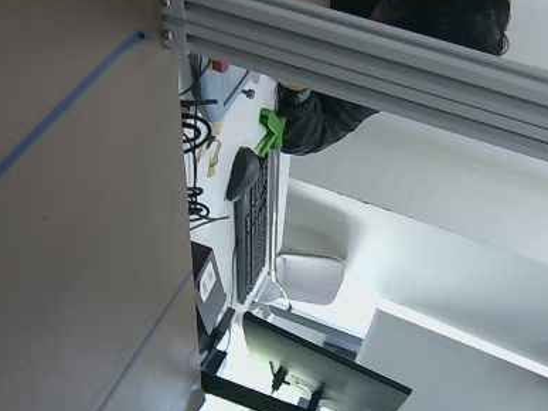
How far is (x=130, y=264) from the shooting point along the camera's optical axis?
68.9 cm

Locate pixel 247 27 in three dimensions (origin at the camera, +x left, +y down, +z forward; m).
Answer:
(0.021, -0.142, 0.544)

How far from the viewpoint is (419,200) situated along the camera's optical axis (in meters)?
2.499

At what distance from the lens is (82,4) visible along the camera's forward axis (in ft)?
1.549

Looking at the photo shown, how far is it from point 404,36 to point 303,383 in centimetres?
93.3

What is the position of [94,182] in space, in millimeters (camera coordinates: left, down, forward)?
(151, -19, 562)

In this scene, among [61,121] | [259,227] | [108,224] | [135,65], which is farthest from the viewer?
[259,227]

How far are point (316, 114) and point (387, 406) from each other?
0.628 m

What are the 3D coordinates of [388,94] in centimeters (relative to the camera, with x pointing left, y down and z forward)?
(-9.2, -8.9, 53.6)

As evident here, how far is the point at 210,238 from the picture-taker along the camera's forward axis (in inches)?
49.59

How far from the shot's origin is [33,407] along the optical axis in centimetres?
58.6

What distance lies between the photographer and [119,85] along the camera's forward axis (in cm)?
55.3

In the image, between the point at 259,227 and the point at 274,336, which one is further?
the point at 259,227

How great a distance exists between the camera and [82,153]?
53.4 centimetres

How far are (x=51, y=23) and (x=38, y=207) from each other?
0.438ft

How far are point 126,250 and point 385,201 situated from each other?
6.272ft

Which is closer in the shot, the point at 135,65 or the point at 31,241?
the point at 31,241

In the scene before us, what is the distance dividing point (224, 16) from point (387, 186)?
2046 mm

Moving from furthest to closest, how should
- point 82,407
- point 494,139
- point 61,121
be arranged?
point 82,407
point 494,139
point 61,121

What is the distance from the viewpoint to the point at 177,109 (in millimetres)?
676

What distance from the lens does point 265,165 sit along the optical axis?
4.590ft

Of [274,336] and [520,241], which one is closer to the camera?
[274,336]

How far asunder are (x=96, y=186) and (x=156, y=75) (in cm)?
11.7
